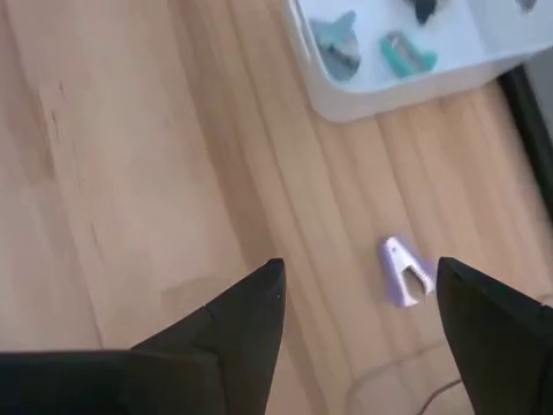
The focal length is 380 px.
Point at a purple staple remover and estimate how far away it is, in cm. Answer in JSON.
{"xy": [400, 259], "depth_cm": 30.4}
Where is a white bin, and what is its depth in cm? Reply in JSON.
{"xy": [483, 34], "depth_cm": 34.9}
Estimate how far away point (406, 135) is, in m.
0.33
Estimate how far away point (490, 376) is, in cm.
7.8
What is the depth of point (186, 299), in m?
0.28
